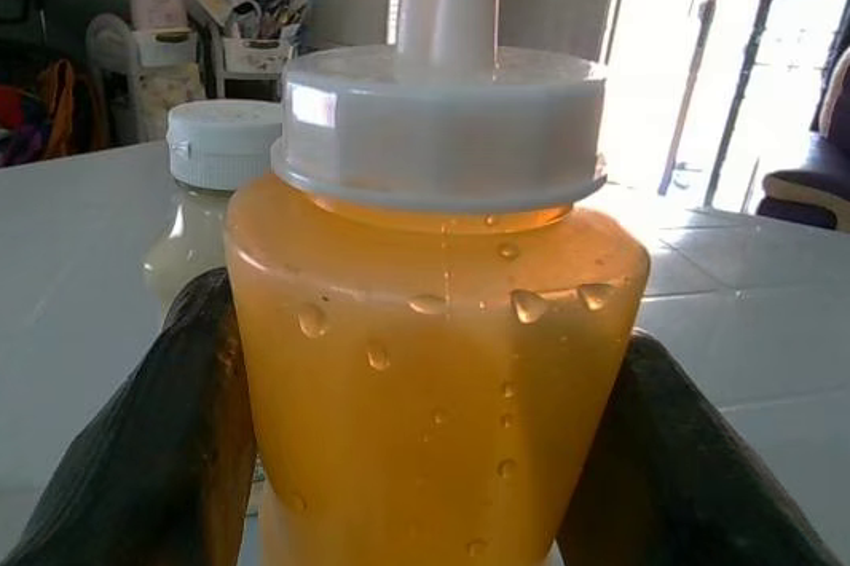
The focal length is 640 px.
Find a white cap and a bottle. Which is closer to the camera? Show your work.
White cap: pixel (220, 141), depth ≈ 16.4 cm
Bottle: pixel (437, 314), depth ≈ 5.8 cm
Comparison: 5.8 < 16.4
Closer to the camera: bottle
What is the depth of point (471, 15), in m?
0.06
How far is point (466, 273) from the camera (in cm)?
6.1
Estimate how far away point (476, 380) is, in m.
0.06
